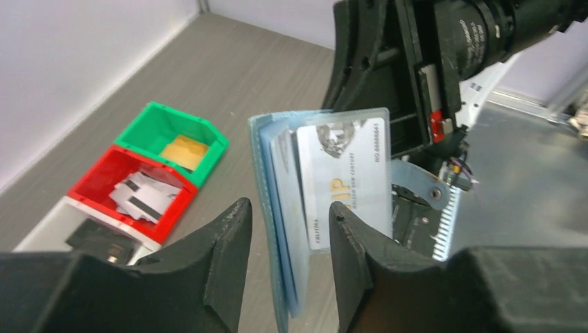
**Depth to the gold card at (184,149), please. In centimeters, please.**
64.2 centimeters

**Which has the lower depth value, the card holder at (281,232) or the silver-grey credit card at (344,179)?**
the card holder

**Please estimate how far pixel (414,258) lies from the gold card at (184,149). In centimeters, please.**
62.9 centimeters

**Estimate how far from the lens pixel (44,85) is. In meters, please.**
0.620 meters

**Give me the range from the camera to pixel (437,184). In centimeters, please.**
20.8 centimeters

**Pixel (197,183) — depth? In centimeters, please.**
57.5 centimeters

